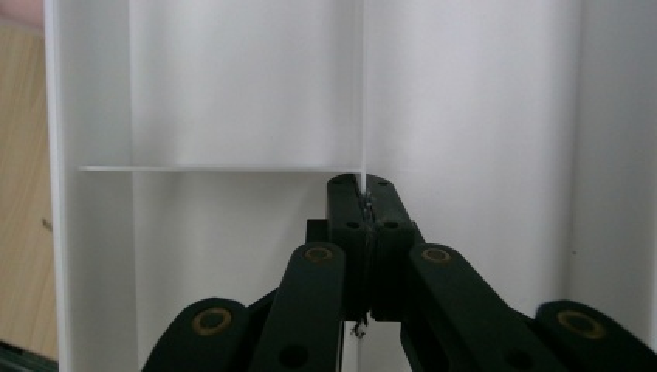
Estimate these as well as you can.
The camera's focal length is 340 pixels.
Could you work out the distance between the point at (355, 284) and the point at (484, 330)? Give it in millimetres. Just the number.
37
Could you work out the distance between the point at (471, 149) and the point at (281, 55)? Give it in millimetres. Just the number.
112
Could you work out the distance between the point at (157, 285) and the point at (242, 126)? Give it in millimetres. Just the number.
98
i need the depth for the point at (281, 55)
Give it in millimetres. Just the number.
176
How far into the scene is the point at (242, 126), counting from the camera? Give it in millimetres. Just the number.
178
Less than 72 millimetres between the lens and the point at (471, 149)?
No
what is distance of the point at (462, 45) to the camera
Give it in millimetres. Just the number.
174
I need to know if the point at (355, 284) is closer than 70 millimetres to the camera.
No
